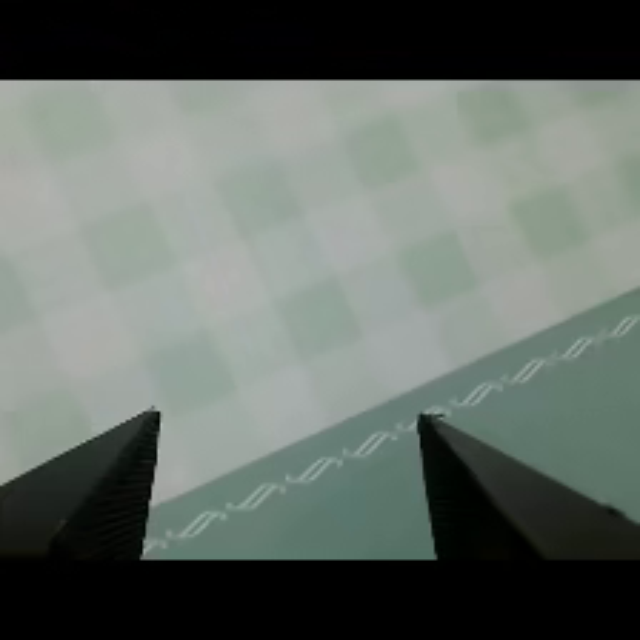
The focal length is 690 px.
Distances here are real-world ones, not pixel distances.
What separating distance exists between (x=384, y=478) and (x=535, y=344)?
120 mm

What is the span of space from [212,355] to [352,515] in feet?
0.38

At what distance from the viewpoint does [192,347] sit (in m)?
0.37

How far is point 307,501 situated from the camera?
1.213 feet

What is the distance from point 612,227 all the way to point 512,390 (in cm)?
12.2

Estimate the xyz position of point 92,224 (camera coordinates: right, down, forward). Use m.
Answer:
(-0.109, -0.057, 0.363)

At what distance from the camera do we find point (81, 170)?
36.5 centimetres

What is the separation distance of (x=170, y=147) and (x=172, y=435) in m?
0.16

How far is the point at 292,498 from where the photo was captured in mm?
369

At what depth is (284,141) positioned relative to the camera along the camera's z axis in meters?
0.39

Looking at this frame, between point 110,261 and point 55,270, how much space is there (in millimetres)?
28

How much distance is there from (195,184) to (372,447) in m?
0.17

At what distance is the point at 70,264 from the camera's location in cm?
35.9

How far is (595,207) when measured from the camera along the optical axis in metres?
0.42

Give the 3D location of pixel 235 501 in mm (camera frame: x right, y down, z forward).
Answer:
(-33, 90, 364)

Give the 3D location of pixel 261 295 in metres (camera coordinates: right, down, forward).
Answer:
(-0.020, -0.019, 0.376)

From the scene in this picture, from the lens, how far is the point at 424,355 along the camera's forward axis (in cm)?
38.9

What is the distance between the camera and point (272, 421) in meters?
0.37
